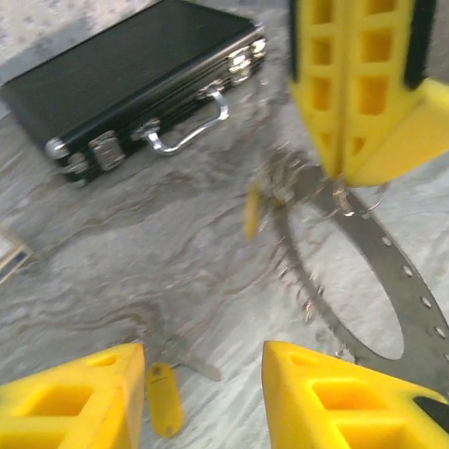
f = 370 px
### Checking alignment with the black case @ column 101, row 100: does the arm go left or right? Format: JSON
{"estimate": "left"}

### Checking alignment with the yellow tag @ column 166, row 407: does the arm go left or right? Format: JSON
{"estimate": "left"}

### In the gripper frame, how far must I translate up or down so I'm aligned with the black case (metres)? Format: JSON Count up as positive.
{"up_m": 0.022}

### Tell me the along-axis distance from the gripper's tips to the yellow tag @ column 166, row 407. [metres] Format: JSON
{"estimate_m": 0.103}

